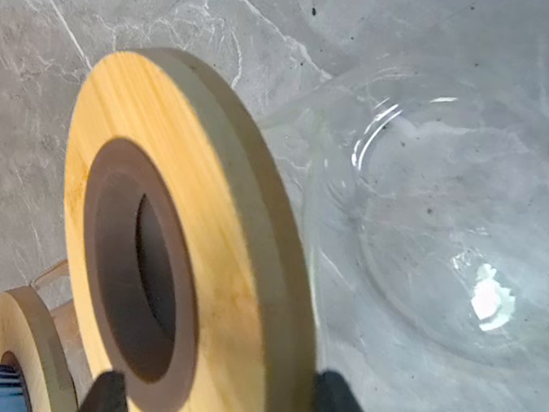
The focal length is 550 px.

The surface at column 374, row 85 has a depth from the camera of 9 inches.
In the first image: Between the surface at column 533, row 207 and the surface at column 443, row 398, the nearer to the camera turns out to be the surface at column 533, row 207.
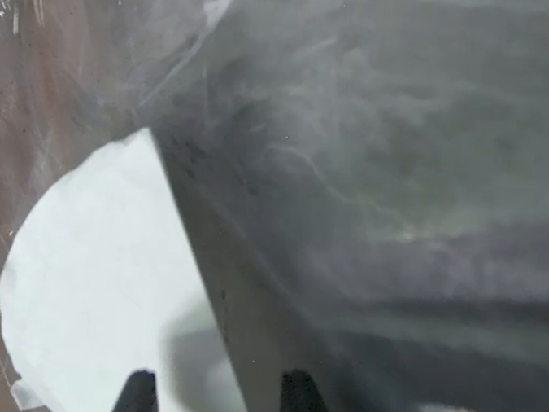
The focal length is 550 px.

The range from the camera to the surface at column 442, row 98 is 3 inches.
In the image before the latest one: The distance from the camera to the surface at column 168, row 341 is 5 inches.
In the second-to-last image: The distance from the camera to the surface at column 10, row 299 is 11 inches.
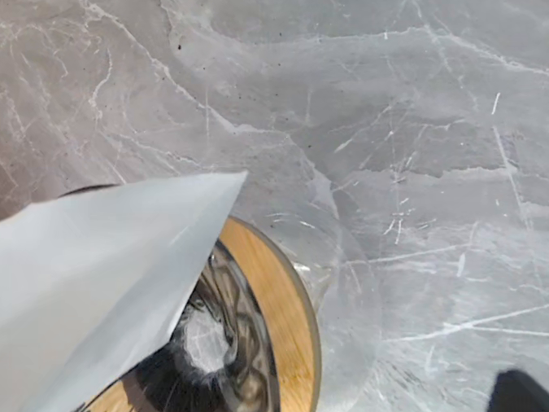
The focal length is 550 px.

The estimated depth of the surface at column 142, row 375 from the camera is 9 inches.
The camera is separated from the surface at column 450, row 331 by 12 inches.
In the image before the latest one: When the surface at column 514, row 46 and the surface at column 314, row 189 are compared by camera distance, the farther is the surface at column 314, row 189.
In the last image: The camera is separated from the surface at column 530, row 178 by 12 inches.
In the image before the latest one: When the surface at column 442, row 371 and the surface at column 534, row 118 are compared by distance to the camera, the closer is the surface at column 534, row 118.
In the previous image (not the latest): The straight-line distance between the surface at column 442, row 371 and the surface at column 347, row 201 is 1 inch.
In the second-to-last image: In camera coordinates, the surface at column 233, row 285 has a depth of 5 inches.
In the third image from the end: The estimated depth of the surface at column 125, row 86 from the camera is 5 inches.
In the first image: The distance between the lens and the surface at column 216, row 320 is 4 inches.
